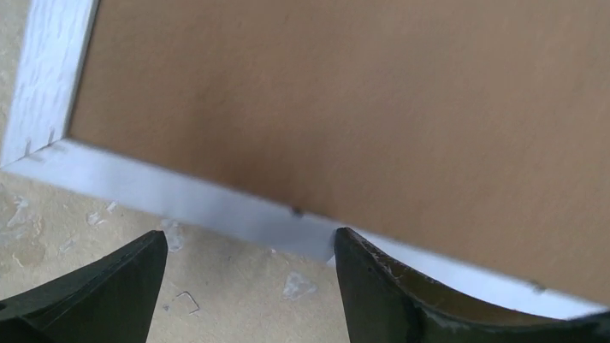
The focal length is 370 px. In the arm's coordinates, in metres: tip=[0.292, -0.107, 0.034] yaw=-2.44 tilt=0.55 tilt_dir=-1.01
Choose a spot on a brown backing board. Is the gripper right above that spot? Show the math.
Brown backing board: pixel (396, 97)
Where the gripper would land: (248, 217)
Gap right in the picture: about 0.062 m
Gap up in the picture: about 0.053 m
Picture right, in the arm's axes = (cos(yaw), sin(yaw)) = (cos(-2.44), sin(-2.44)) = (-0.764, -0.645)
Picture up, in the arm's axes = (-sin(yaw), cos(yaw)) = (0.645, -0.764)
Move = gap right * picture right + gap up * picture up = 0.062 * (-0.764, -0.645) + 0.053 * (0.645, -0.764) = (-0.013, -0.080) m
Goal = tip + move = (0.292, -0.107) + (-0.013, -0.080) = (0.279, -0.187) m
Length of the move = sqrt((-0.013)^2 + (-0.080)^2) = 0.081 m
Lined up (within 0.02 m)? 0.081 >= 0.02, so no
